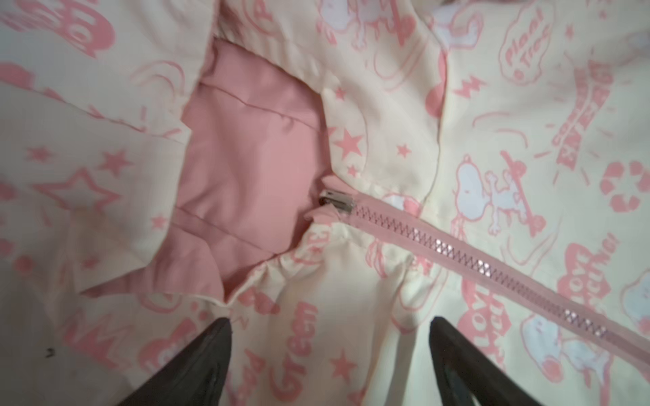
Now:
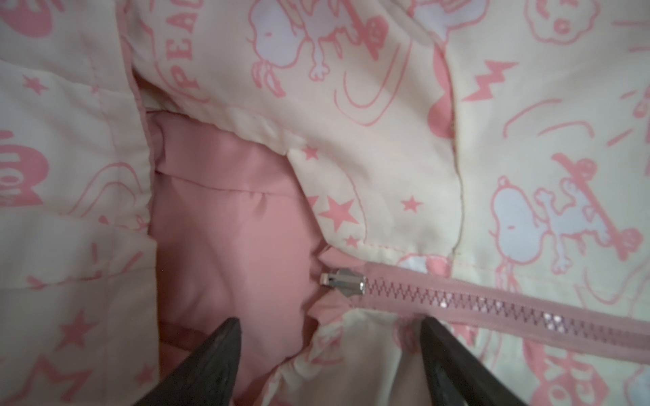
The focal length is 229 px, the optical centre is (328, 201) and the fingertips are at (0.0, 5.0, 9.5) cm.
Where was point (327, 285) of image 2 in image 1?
[325, 197]
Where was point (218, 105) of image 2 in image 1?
[280, 39]
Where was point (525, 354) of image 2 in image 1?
[462, 288]
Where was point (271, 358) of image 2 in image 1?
[261, 251]
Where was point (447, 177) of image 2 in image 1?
[430, 142]
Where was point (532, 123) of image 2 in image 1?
[491, 124]
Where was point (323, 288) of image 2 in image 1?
[318, 203]
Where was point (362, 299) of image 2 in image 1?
[349, 218]
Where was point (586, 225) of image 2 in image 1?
[514, 206]
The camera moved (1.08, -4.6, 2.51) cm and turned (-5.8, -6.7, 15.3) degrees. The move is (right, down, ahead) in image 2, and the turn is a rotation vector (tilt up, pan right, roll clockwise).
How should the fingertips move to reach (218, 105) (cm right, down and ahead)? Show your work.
Match in image 1: (280, 39)
Lens distortion: small, but non-square pixels can throw off triangulation
Estimated depth ≈ 9.8 cm
Right of the camera ≈ -4.7 cm
Down from the camera ≈ -3.8 cm
Offset = (right, down, depth) - fingertips = (-4.7, -3.8, 9.8) - (0.0, 5.0, 9.5) = (-4.7, -8.8, 0.3) cm
Between the fingers? no
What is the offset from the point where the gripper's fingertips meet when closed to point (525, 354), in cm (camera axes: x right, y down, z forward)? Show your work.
Match in image 1: (462, 288)
Lens distortion: small
Corrected for the turn = (462, 288) rotated by (5.8, 6.7, -15.3) degrees = (513, 225)
Shift in y = 225 - 354 = -129 px
Pixels from centre = 225 - 201 = 24 px
Depth = (focal length * move down - pixels from centre * move ahead) / shift = (229 * (-4.6) - 24 * 2.51) / (-129) = (-1053.4 - 60.24) / (-129) = -1113.64 / (-129) = 8.6 cm
Right of the camera ≈ 7.4 cm
Down from the camera ≈ 5.4 cm
Offset = (right, down, depth) - fingertips = (7.4, 5.4, 8.6) - (0.0, 5.0, 9.5) = (7.4, 0.4, -0.9) cm
Between the fingers? no
